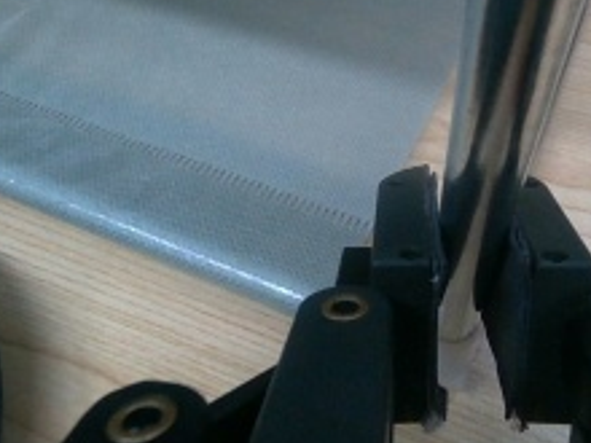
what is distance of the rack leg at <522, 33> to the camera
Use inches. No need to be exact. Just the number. 2
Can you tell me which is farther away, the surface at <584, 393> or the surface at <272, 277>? surface at <272, 277>
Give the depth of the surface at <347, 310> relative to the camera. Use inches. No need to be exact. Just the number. 3
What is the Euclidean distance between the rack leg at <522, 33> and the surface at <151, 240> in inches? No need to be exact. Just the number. 5
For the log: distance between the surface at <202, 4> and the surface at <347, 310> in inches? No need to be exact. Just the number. 6
